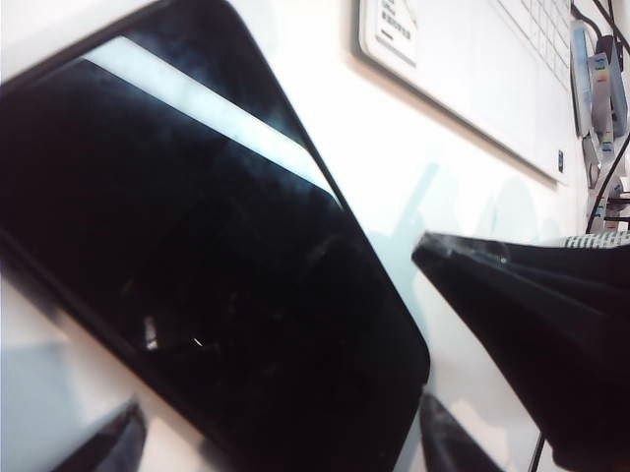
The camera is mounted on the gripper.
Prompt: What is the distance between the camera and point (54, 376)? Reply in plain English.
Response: Point (54, 376) lies at roughly 9 cm from the camera.

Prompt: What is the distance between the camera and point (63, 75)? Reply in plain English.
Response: Point (63, 75) lies at roughly 8 cm from the camera.

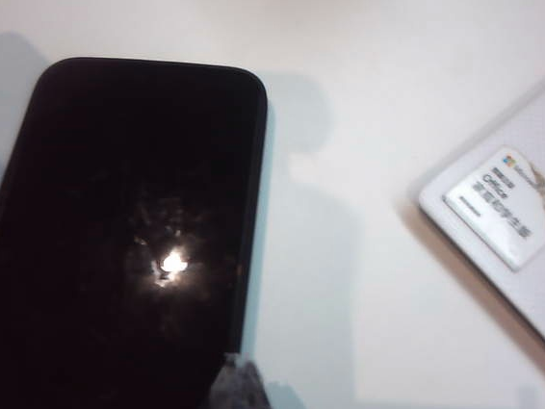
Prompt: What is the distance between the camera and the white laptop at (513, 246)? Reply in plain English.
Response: The white laptop at (513, 246) lies at roughly 13 cm from the camera.

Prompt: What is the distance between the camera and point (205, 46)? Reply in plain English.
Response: Point (205, 46) lies at roughly 16 cm from the camera.

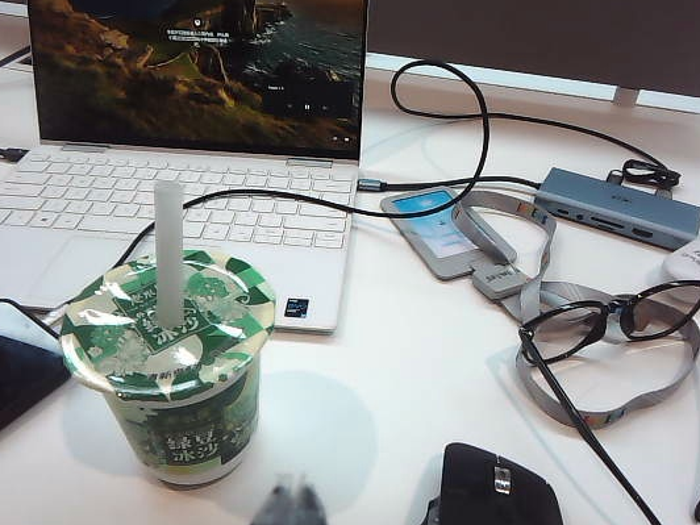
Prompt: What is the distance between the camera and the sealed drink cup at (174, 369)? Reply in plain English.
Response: The sealed drink cup at (174, 369) lies at roughly 24 cm from the camera.

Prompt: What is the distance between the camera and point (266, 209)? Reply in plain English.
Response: Point (266, 209) lies at roughly 47 cm from the camera.

